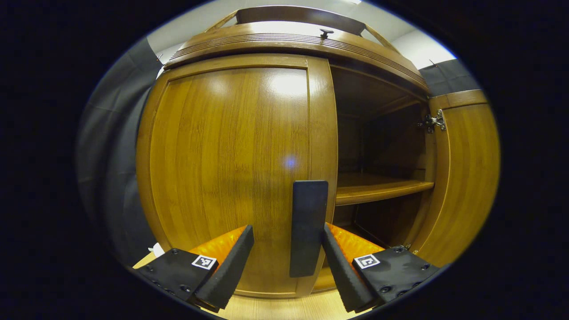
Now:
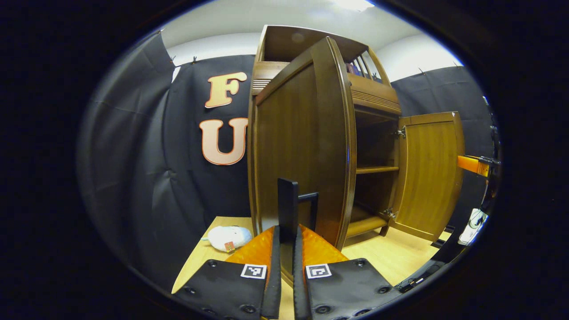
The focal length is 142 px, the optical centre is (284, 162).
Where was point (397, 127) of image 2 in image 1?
[428, 113]
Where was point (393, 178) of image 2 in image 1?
[420, 201]
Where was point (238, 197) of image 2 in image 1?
hidden
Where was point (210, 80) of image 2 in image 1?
hidden
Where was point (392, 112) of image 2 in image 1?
[417, 85]
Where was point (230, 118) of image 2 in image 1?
hidden
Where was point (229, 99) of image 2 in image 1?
hidden
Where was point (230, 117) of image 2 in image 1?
hidden
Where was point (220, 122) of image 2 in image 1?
hidden
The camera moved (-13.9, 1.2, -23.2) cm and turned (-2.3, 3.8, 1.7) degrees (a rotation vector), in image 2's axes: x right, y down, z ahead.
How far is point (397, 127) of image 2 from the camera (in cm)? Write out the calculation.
Match in image 1: (428, 113)
Lens distortion: too large to triangulate
Depth by eye ~ 42.1 cm
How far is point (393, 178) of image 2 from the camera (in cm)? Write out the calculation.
Match in image 1: (420, 201)
Lens distortion: too large to triangulate
Depth by eye ~ 46.9 cm
